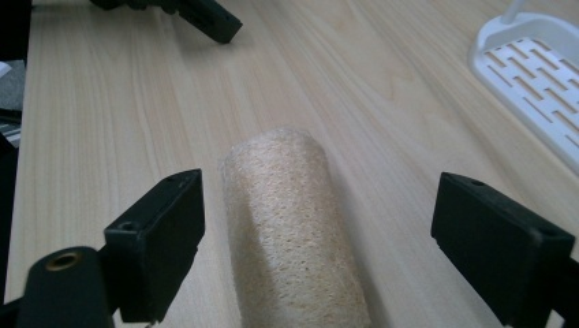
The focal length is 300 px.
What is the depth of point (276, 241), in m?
0.103
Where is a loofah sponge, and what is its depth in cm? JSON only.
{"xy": [298, 289], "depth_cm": 9.4}
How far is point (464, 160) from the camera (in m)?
0.166
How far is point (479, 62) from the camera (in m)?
0.195
